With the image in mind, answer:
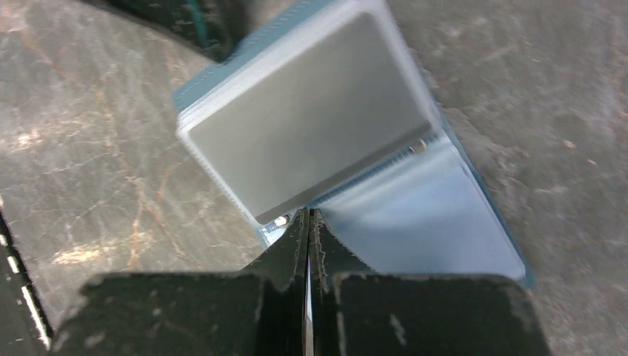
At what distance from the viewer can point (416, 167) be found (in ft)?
0.45

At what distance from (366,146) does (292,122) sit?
32 mm

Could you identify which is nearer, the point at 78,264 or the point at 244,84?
the point at 244,84

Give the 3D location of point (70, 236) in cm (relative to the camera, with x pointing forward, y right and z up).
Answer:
(18.5, -14.1, -3.3)

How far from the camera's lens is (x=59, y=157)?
0.18 metres

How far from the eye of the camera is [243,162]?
136 mm

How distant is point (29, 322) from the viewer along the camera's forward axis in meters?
0.20

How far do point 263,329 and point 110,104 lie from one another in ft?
0.57

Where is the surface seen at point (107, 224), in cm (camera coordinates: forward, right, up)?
(17.9, -11.5, -2.6)

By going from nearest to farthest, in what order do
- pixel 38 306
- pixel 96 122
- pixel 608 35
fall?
pixel 608 35 < pixel 96 122 < pixel 38 306

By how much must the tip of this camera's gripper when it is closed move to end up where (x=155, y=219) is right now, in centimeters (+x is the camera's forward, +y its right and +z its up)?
(2.4, -8.4, -0.5)

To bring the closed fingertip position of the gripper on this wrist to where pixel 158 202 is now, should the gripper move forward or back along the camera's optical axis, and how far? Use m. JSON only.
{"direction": "forward", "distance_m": 0.021}

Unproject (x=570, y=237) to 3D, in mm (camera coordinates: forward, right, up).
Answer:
(139, 113, -26)

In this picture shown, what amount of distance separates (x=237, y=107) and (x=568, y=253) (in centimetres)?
15.6

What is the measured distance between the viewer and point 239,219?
165 mm

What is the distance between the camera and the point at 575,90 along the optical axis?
0.13m

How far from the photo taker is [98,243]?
18.3 centimetres

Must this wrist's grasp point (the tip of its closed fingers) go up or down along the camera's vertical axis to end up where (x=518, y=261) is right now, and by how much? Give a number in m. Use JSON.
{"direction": "down", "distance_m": 0.019}

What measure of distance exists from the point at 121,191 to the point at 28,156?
6.1 centimetres

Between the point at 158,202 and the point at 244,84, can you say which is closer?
the point at 244,84

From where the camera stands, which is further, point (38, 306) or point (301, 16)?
point (38, 306)

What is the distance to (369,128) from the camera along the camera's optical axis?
0.13 meters

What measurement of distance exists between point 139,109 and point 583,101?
0.659ft

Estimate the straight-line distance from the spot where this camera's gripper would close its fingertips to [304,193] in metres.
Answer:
0.01

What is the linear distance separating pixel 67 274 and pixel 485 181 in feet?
0.78

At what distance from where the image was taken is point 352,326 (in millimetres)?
30

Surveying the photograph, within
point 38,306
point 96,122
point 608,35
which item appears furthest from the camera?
point 38,306
